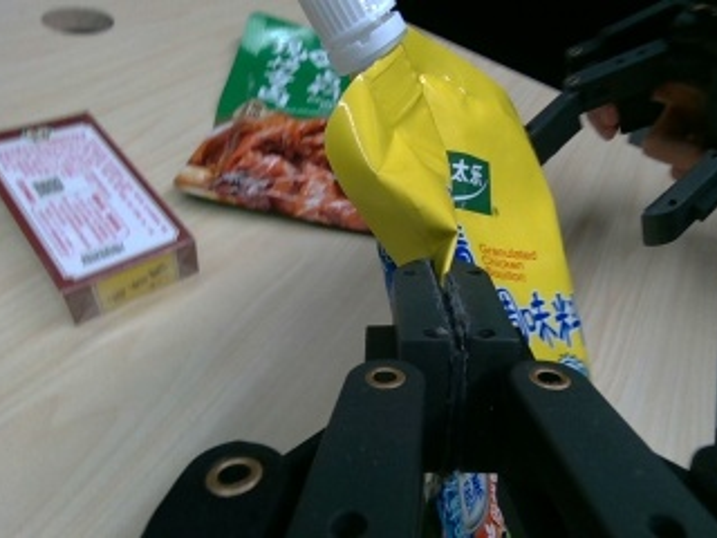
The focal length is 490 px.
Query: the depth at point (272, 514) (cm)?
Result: 5
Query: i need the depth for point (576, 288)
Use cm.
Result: 28
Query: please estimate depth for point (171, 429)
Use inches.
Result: 8
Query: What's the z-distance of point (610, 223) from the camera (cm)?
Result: 33
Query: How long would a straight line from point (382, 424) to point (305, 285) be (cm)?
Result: 20
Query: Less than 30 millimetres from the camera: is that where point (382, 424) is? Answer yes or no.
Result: No.
